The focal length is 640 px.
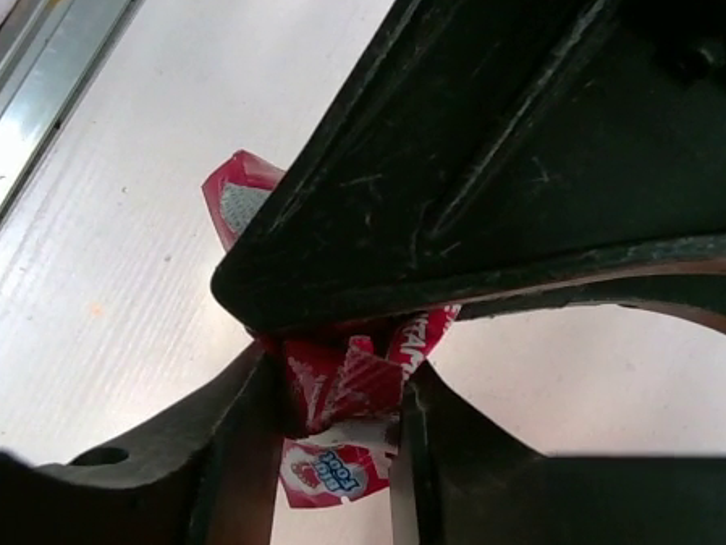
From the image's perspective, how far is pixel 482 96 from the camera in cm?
9.7

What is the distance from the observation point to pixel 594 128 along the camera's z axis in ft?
0.309

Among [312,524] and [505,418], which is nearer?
[312,524]

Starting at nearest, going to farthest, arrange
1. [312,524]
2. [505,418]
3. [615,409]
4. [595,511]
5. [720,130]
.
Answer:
[595,511] → [720,130] → [312,524] → [505,418] → [615,409]

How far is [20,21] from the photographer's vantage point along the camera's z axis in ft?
0.933

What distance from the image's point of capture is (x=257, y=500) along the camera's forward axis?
0.326ft

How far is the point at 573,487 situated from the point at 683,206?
0.238 ft

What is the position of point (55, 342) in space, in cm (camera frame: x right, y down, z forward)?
(-14.2, 3.2, 29.1)

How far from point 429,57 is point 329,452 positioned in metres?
0.080

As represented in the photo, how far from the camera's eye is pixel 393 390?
11.4cm

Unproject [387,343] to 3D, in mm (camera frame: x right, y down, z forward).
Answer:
(5, 13, 119)

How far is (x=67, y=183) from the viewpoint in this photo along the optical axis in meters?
0.291

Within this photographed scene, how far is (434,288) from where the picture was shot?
97mm

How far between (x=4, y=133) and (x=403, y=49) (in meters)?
0.252

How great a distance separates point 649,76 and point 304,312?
63 mm

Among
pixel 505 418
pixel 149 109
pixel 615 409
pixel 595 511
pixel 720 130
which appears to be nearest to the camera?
pixel 595 511

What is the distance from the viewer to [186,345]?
0.311 metres

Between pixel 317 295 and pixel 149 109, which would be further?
pixel 149 109

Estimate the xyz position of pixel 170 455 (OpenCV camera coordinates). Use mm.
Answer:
(-23, 22, 75)

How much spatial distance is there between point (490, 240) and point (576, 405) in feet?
1.072

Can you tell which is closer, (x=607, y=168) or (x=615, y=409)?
(x=607, y=168)

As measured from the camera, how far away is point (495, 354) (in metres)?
0.370

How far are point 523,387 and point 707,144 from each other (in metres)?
0.301
